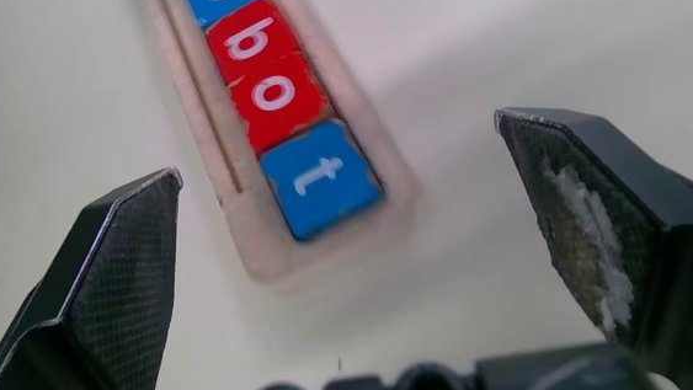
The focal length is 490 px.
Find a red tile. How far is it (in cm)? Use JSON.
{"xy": [254, 36], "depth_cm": 18.1}
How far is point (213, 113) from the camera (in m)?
0.176
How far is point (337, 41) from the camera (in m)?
0.185
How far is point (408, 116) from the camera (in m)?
0.167
